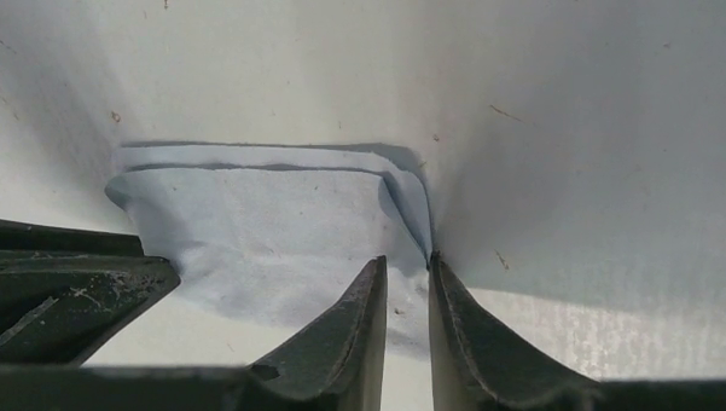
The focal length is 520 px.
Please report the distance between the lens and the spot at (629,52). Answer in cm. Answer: approx. 9.8 cm
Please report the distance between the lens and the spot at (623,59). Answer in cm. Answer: approx. 9.9 cm
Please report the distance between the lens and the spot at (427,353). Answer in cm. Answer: approx. 17.0 cm
